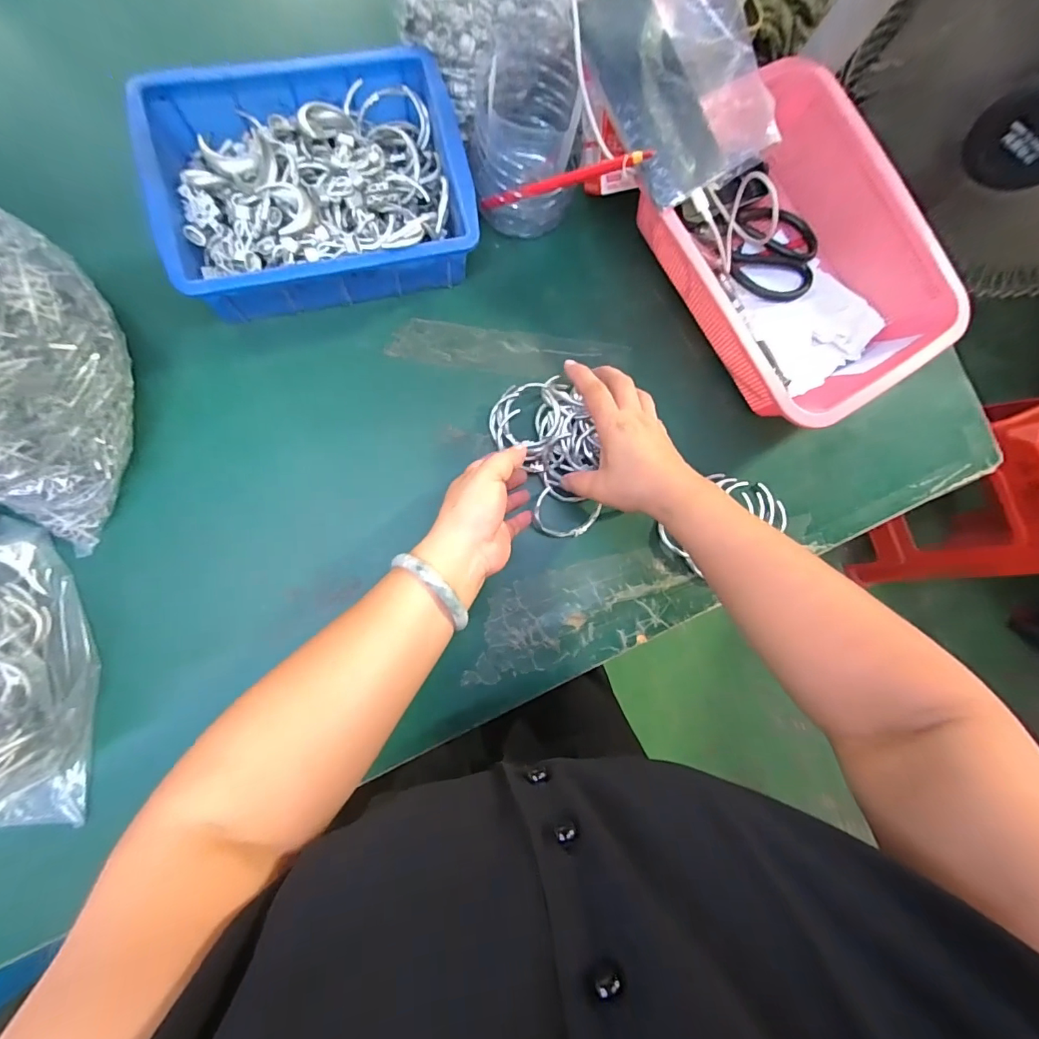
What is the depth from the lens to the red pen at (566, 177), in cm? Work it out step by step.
Opposite edges: (480, 207), (653, 152)
Real size across the line of sight ≈ 15.4 cm
Size in pixels = √((653 - 480)² + (207 - 152)²) = 182 px
Focal length ≈ 470 px
Distance from the camera = focal length × real size / size in pixels = 470 × 15.4 / 182 = 39.8 cm
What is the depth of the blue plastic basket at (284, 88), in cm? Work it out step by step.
Opposite edges: (144, 208), (467, 159)
Real size across the line of sight ≈ 28.1 cm
Size in pixels = √((467 - 144)² + (208 - 159)²) = 327 px
Distance from the camera = focal length × real size / size in pixels = 470 × 28.1 / 327 = 40.4 cm
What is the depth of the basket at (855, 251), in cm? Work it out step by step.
Opposite edges: (762, 67), (943, 351)
Real size across the line of sight ≈ 32.3 cm
Size in pixels = √((943 - 762)² + (351 - 67)²) = 337 px
Distance from the camera = focal length × real size / size in pixels = 470 × 32.3 / 337 = 45.0 cm
